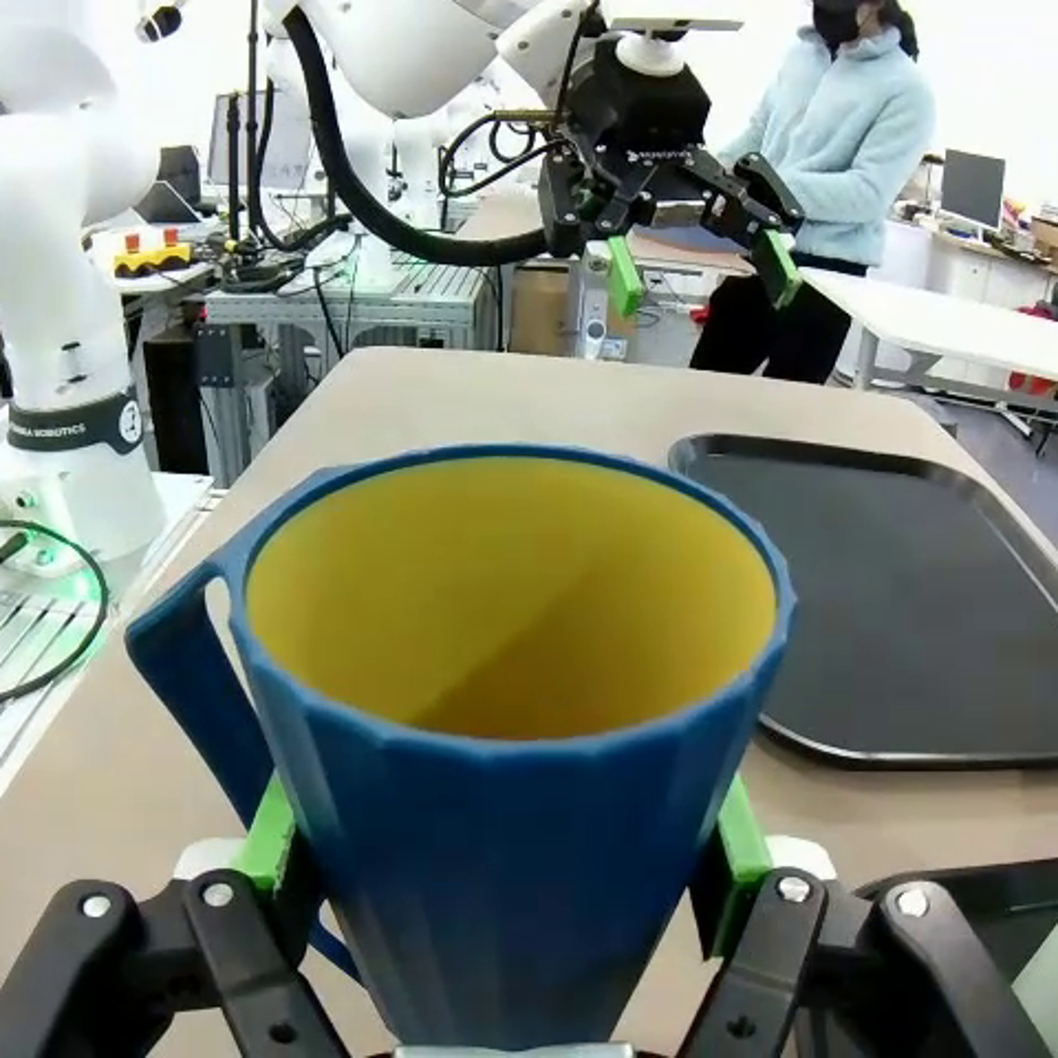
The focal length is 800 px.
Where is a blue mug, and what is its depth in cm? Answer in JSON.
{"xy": [510, 649], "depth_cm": 14.0}
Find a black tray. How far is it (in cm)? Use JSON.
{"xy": [946, 649], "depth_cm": 38.4}
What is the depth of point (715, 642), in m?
0.113
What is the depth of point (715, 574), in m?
0.113
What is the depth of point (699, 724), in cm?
7.8
